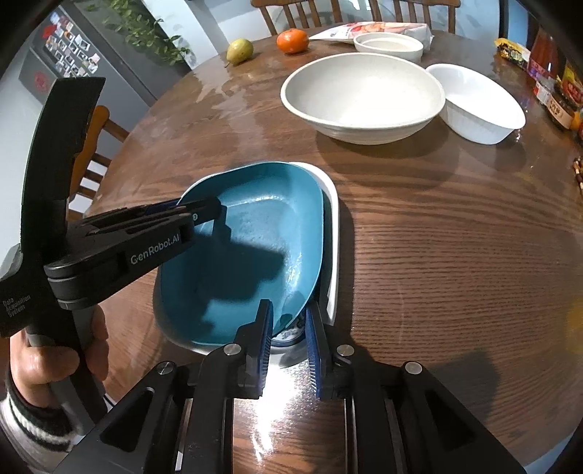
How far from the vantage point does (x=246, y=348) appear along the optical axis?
0.263 ft

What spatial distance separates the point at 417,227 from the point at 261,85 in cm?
31.1

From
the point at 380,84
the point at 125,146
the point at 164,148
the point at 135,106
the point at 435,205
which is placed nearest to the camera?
the point at 435,205

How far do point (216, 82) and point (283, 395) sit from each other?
1.706 feet

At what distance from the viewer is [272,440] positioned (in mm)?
122

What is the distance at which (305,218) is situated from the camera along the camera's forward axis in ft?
0.514

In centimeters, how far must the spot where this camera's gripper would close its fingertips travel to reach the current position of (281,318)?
1.1

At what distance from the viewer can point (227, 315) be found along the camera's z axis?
0.502ft

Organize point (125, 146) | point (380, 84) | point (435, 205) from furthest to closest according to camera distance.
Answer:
point (125, 146) > point (380, 84) > point (435, 205)

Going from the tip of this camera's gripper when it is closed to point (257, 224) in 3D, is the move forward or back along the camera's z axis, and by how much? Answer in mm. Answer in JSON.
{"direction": "forward", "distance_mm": 44}

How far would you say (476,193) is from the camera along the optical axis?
5.50 inches

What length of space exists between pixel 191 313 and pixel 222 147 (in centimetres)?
19.4

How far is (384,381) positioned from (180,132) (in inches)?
15.72

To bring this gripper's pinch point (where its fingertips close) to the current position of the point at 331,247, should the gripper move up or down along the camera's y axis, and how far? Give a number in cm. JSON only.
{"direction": "up", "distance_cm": 3.7}

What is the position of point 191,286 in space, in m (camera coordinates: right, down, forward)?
(-0.079, 0.030, 0.168)

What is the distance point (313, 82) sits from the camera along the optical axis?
182mm

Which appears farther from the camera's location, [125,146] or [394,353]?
[125,146]

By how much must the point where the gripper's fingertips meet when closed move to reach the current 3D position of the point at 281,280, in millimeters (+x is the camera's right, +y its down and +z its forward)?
(-7, -15, 24)

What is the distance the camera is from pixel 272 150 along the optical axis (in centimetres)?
21.7

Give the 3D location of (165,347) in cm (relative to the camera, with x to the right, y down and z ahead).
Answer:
(-11.7, 9.2, 17.4)

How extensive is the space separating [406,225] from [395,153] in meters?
0.073

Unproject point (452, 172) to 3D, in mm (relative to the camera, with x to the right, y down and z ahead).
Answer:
(144, -68, 152)

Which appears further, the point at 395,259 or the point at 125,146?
the point at 125,146

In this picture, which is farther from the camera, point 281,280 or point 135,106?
point 135,106

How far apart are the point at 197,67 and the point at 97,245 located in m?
0.701

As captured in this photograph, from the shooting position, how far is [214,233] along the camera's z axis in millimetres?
181

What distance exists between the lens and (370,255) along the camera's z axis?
15.3cm
